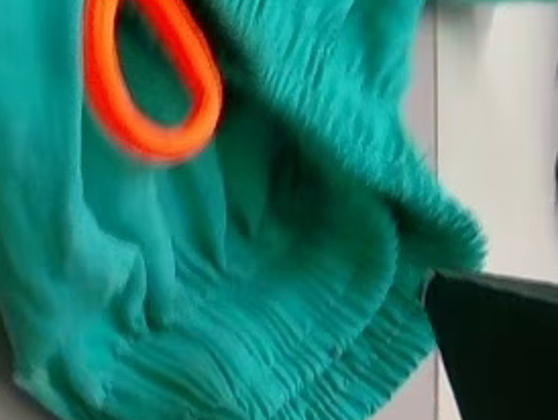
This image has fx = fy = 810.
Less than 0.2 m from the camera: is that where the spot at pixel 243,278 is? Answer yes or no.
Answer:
Yes.
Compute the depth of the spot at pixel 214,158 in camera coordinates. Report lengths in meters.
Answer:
0.14 m.
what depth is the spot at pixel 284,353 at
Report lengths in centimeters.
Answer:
14 cm.
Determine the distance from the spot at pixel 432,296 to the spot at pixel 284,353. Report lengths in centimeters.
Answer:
4 cm.
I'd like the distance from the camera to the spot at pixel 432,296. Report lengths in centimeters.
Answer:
11 cm.
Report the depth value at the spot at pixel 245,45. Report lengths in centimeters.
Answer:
12 cm.
